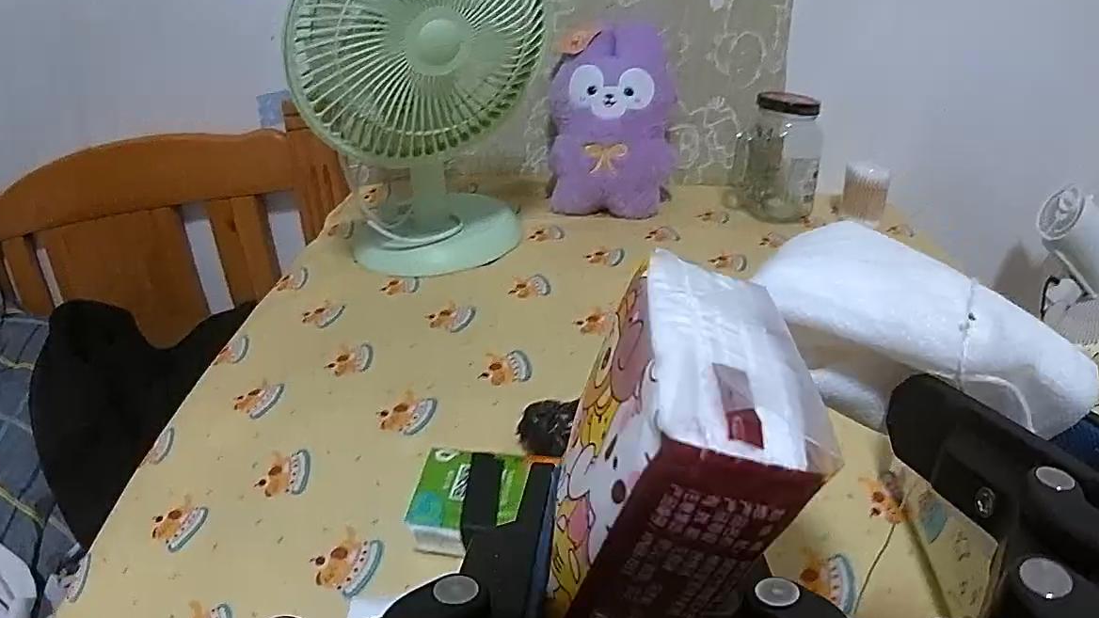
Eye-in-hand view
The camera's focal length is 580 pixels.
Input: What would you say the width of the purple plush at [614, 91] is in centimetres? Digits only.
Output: 12.2
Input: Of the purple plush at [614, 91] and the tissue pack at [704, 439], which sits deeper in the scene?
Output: purple plush
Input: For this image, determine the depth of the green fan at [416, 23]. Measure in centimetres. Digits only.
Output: 35.3
